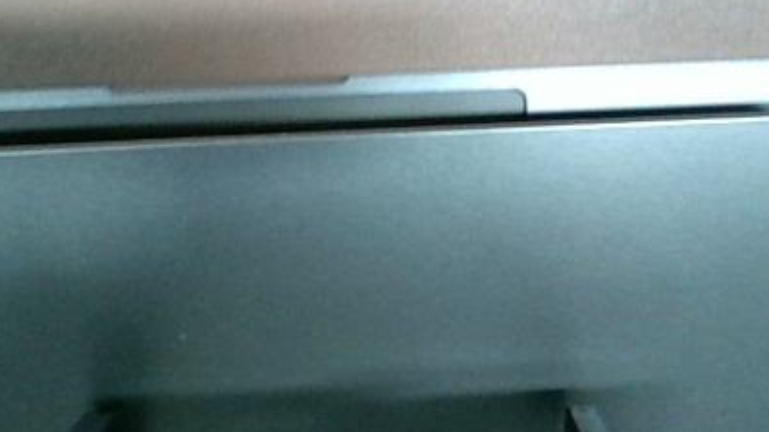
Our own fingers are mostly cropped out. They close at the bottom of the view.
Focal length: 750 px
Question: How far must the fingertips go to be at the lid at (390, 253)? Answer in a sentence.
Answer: The lid at (390, 253) is located 47 mm from the end effector's fingertips.

